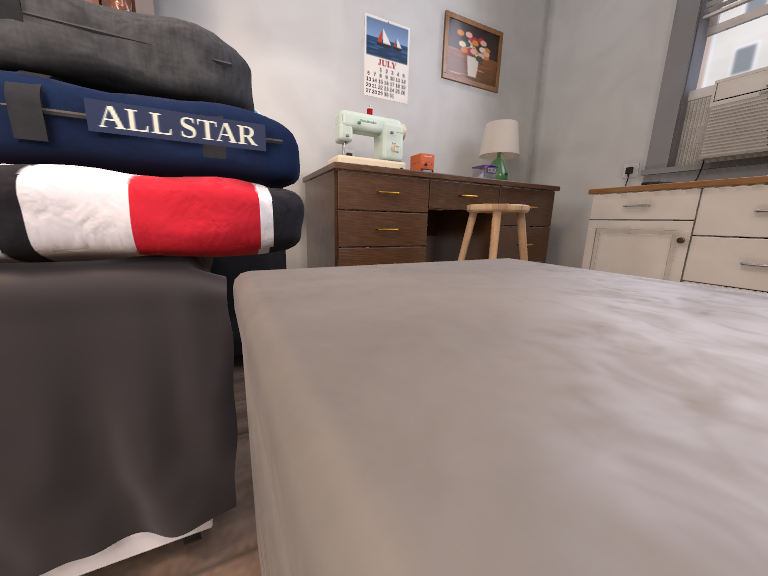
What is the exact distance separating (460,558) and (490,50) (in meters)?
2.806

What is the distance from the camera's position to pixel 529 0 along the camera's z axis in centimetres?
223.2

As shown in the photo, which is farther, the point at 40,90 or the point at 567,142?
the point at 567,142

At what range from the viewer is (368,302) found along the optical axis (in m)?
0.253

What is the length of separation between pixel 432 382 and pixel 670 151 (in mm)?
2419

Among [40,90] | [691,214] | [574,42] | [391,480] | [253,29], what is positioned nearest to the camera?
[391,480]

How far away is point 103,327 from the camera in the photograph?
363 mm

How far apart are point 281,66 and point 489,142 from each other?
1.312 m

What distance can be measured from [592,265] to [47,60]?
2.146 m

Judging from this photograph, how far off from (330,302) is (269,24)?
6.426ft

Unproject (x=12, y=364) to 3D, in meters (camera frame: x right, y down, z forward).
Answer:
(-0.400, 0.082, 0.332)

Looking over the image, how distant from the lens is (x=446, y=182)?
1.538m

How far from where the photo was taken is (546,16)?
232.8 cm

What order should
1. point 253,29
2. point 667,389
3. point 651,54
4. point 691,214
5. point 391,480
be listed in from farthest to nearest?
point 651,54 → point 253,29 → point 691,214 → point 667,389 → point 391,480

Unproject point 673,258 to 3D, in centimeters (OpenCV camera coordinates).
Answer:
(135.8, -13.8, 144.9)

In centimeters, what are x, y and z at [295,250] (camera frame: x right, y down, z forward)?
(-52.9, -22.4, 184.6)

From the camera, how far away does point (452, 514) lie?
0.071 meters

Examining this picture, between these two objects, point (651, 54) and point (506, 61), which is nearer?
point (651, 54)

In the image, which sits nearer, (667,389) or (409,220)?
(667,389)

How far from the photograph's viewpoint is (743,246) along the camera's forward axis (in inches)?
49.26

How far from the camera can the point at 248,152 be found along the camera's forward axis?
0.450 meters

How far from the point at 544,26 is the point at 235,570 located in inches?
132.66

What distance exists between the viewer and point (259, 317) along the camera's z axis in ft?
0.715
